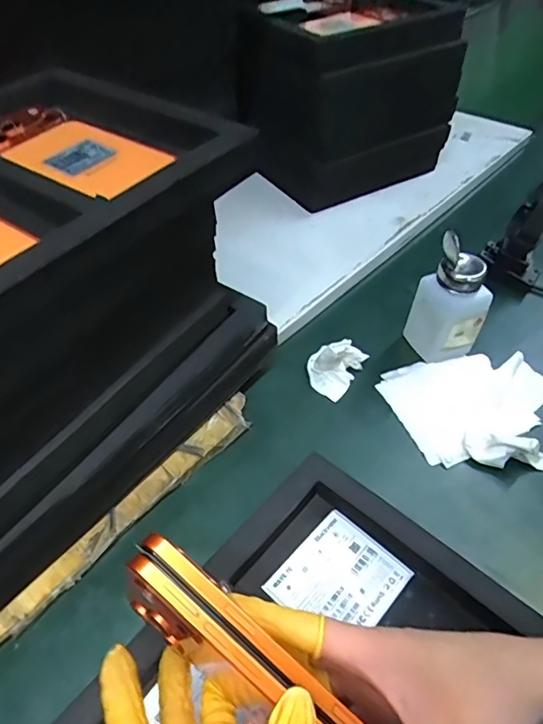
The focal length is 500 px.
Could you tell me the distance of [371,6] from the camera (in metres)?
0.61

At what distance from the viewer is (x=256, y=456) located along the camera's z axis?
0.44 metres

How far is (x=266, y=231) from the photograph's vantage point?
1.934 ft

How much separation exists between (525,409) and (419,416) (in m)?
0.10

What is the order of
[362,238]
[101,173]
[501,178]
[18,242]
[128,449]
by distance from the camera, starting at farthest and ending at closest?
[501,178] > [362,238] > [128,449] > [101,173] > [18,242]

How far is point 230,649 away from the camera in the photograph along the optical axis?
0.21 meters

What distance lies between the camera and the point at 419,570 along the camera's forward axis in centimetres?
36.1

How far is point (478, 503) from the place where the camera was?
0.41m

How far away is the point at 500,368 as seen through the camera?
49.0cm

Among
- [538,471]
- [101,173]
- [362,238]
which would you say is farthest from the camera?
[362,238]

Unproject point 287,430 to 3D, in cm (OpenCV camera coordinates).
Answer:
(1.5, 6.2, 45.6)

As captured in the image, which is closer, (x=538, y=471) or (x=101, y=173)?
(x=101, y=173)

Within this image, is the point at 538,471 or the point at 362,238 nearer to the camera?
the point at 538,471

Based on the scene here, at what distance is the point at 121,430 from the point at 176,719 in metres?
0.19

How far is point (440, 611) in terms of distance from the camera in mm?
345

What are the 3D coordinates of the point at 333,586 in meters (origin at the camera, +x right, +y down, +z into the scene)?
(0.044, 0.159, 0.354)

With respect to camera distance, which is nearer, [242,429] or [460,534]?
[460,534]

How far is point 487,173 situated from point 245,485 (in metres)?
0.50

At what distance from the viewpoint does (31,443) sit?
12.67 inches

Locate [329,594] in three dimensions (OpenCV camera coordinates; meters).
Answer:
(0.040, 0.164, 0.351)

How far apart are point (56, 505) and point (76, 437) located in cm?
5.1

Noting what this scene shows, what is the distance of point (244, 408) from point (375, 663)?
26.7 centimetres

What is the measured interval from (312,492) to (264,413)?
102 mm
